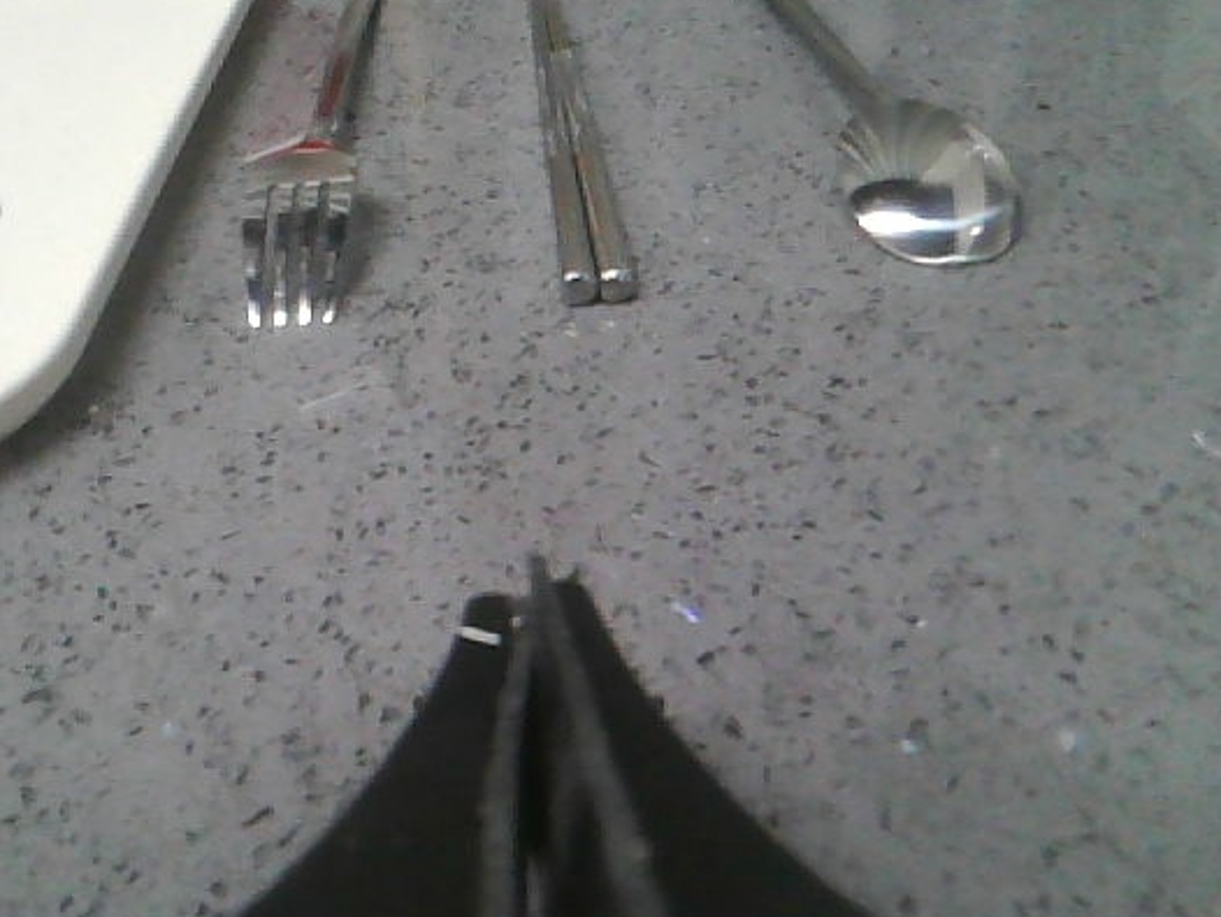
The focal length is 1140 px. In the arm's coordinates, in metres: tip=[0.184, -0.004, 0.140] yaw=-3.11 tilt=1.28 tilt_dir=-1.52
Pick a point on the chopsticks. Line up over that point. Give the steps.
Chopsticks: pixel (572, 140)
Spot straight below the gripper: (568, 861)
Error right in the image ~ 0.009 m
Error up in the image ~ 0.178 m
Image right, in the arm's axes = (cos(yaw), sin(yaw)) = (cos(-3.11), sin(-3.11)) = (-1.000, -0.032)
Image up, in the arm's axes = (-sin(yaw), cos(yaw)) = (0.032, -1.000)
Move = error right * image right + error up * image up = 0.009 * (-1.000, -0.032) + 0.178 * (0.032, -1.000) = (-0.003, -0.178) m
Goal = tip + move = (0.184, -0.004) + (-0.003, -0.178) = (0.181, -0.182) m
Distance to move = sqrt((-0.003)**2 + (-0.178)**2) = 0.178 m
Lined up to begin with (within 0.02 m)? 0.178 >= 0.02, so no
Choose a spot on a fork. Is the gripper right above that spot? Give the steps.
Fork: pixel (307, 184)
Spot straight below the gripper: (568, 861)
Error right in the image ~ -0.049 m
Error up in the image ~ 0.143 m
Image right, in the arm's axes = (cos(yaw), sin(yaw)) = (cos(-3.11), sin(-3.11)) = (-1.000, -0.032)
Image up, in the arm's axes = (-sin(yaw), cos(yaw)) = (0.032, -1.000)
Move = error right * image right + error up * image up = -0.049 * (-1.000, -0.032) + 0.143 * (0.032, -1.000) = (0.054, -0.141) m
Goal = tip + move = (0.184, -0.004) + (0.054, -0.141) = (0.238, -0.145) m
Distance to move = sqrt(0.054**2 + (-0.141)**2) = 0.151 m
Lined up (within 0.02 m)? 0.151 >= 0.02, so no
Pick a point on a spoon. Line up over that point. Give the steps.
Spoon: pixel (892, 124)
Spot straight below the gripper: (568, 861)
Error right in the image ~ 0.085 m
Error up in the image ~ 0.179 m
Image right, in the arm's axes = (cos(yaw), sin(yaw)) = (cos(-3.11), sin(-3.11)) = (-1.000, -0.032)
Image up, in the arm's axes = (-sin(yaw), cos(yaw)) = (0.032, -1.000)
Move = error right * image right + error up * image up = 0.085 * (-1.000, -0.032) + 0.179 * (0.032, -1.000) = (-0.079, -0.182) m
Goal = tip + move = (0.184, -0.004) + (-0.079, -0.182) = (0.105, -0.186) m
Distance to move = sqrt((-0.079)**2 + (-0.182)**2) = 0.198 m
Lined up to begin with (within 0.02 m)? 0.198 >= 0.02, so no
